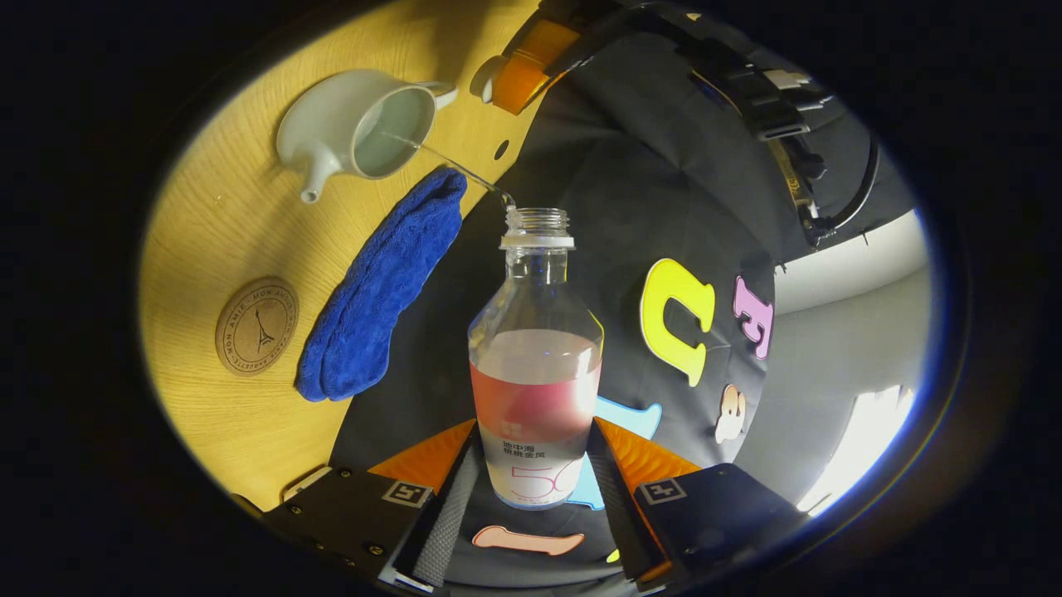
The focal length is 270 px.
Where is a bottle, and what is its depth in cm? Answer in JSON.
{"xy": [536, 332], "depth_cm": 9.3}
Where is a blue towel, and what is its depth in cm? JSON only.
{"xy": [348, 342], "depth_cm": 25.5}
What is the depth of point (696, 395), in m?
0.616
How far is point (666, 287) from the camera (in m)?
0.641
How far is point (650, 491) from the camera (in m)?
0.059
